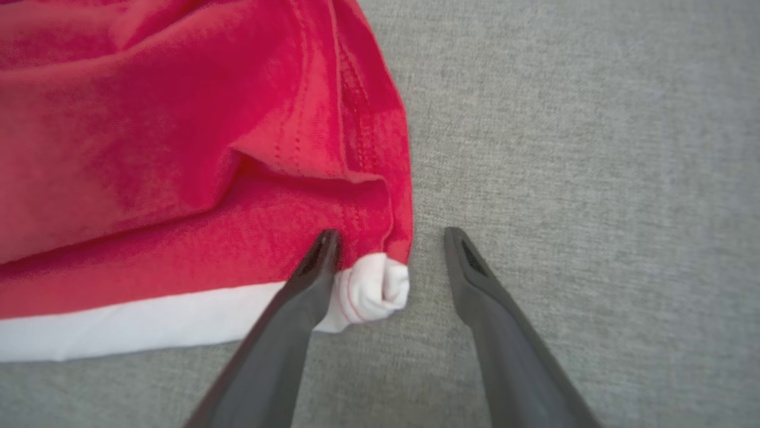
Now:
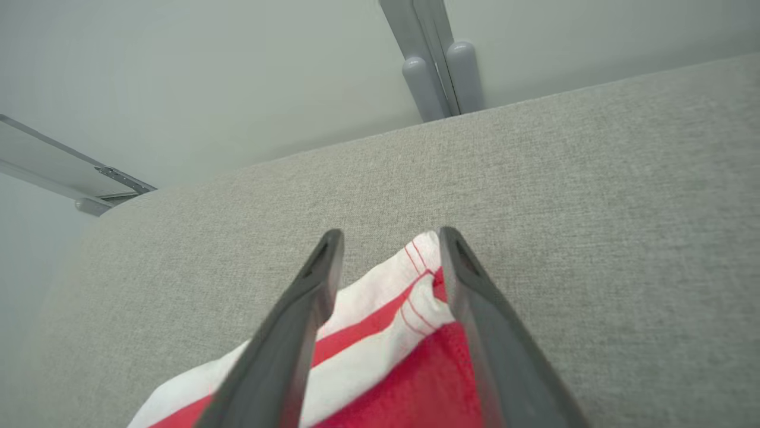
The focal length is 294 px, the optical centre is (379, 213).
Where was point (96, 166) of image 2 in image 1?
out of view
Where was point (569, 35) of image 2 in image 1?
out of view
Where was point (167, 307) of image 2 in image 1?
out of view
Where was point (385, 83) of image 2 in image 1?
out of view
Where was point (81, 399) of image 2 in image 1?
out of view
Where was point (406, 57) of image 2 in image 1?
out of view
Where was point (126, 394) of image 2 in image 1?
out of view
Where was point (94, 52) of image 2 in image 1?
out of view
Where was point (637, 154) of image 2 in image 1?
out of view
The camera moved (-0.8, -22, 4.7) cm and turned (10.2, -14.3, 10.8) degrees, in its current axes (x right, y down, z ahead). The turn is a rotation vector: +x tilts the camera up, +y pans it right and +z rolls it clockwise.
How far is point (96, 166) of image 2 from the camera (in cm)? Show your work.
Same point in image 1: out of view, so can't triangulate
Depth by eye: about 88.7 cm
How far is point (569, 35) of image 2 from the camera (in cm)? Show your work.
Same point in image 1: out of view, so can't triangulate
Depth by eye: about 36.6 cm
